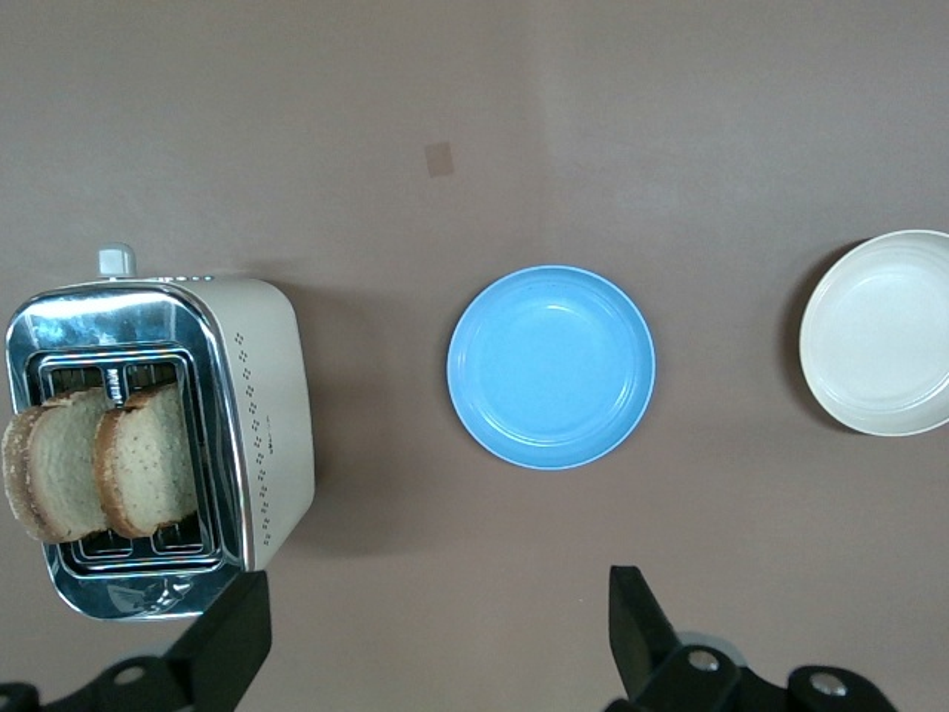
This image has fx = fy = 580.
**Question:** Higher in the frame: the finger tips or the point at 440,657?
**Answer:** the finger tips

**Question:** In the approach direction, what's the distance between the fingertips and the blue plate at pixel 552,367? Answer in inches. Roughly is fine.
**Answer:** 16 inches

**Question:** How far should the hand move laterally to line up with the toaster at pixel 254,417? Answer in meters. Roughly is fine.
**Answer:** left 0.16 meters

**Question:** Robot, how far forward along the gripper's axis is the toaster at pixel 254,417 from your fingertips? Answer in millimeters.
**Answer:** 270 millimeters

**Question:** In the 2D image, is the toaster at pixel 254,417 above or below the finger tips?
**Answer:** above

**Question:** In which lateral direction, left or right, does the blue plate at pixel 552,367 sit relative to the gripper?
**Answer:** right

